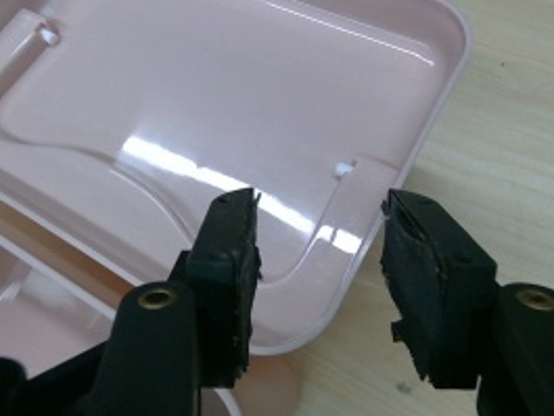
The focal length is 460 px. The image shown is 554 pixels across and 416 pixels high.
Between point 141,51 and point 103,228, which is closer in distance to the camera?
point 103,228

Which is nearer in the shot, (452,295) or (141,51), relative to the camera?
(452,295)

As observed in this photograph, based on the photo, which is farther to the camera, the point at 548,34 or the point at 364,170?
the point at 548,34

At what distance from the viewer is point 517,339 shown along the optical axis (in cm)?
6.1

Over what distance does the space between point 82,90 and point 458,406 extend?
0.803 ft

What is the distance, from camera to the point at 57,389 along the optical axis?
6.1cm

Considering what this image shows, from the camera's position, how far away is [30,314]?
29.6 centimetres

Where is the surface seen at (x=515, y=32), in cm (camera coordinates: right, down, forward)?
(14.7, -10.8, 27.4)

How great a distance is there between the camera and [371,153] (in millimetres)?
184

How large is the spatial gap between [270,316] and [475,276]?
0.09 m

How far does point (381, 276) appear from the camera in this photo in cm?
25.7

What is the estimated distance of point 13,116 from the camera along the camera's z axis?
215mm

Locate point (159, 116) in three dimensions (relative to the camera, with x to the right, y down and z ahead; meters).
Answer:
(-0.053, -0.042, 0.207)

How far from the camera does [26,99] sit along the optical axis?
0.714 ft

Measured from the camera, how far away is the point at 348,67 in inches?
7.87

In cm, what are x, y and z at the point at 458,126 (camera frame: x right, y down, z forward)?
(10.8, -4.9, 26.7)

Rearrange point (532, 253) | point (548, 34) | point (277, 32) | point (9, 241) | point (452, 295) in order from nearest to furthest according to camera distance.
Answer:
point (452, 295) → point (9, 241) → point (277, 32) → point (532, 253) → point (548, 34)

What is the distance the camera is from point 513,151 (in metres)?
0.26

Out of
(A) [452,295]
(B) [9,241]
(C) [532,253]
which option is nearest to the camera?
(A) [452,295]

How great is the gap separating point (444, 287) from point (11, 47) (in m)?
0.23

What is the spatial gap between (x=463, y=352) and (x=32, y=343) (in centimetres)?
29.2

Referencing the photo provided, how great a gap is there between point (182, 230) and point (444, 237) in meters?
0.12

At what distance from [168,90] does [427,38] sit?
0.388 ft
